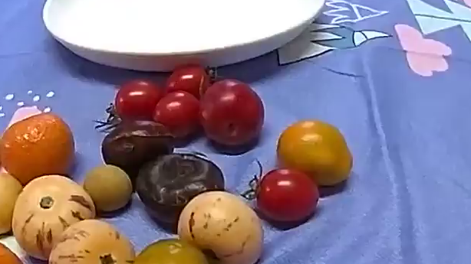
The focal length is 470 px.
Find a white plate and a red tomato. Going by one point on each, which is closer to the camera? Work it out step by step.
White plate: at (207, 3), depth ~ 43.0 cm
Red tomato: at (232, 110), depth ~ 27.2 cm
Depths: 27.2 < 43.0
Closer to the camera: red tomato
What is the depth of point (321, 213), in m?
0.25
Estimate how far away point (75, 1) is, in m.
0.41
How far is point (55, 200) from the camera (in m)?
0.22
